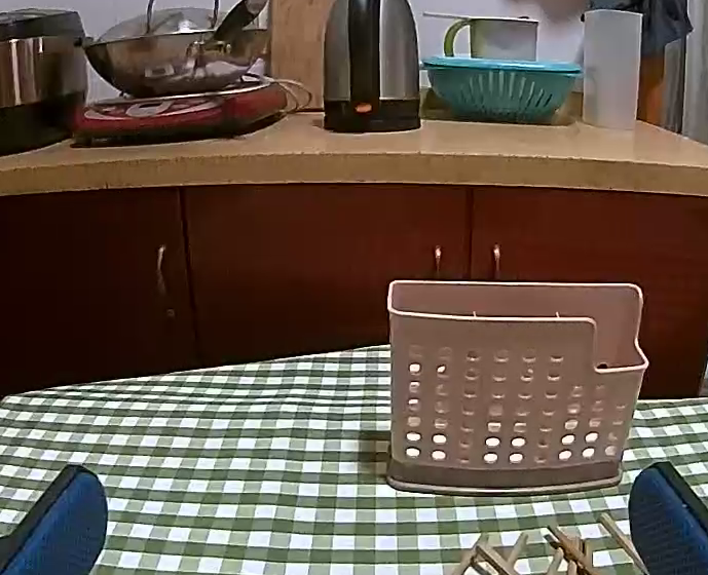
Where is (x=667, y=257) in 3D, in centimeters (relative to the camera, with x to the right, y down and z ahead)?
(41.5, -4.1, 76.8)

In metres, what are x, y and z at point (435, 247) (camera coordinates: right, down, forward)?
(0.102, -0.050, 0.790)

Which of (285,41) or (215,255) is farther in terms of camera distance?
(285,41)

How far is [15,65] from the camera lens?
0.877 m

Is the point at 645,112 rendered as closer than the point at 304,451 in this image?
No

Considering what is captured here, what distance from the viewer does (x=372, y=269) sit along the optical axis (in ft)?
2.649

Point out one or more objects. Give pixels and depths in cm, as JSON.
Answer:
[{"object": "green checked tablecloth", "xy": [217, 557], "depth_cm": 39.1}, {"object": "kettle", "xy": [370, 53], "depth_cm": 85.0}, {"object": "kitchen counter", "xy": [370, 156], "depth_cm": 74.1}, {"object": "pink perforated utensil holder", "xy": [509, 387], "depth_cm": 41.5}]

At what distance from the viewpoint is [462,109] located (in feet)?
3.408

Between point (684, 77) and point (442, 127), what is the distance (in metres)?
0.756

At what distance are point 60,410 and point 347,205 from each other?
415 millimetres

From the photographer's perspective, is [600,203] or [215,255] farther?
[215,255]

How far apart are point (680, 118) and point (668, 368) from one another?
77.5 cm

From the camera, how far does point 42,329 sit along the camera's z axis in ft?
2.889

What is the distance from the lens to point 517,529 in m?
0.412

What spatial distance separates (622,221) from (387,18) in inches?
16.99

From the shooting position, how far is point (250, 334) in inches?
33.60

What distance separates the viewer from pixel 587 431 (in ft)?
1.405

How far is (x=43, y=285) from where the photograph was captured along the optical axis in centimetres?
85.6
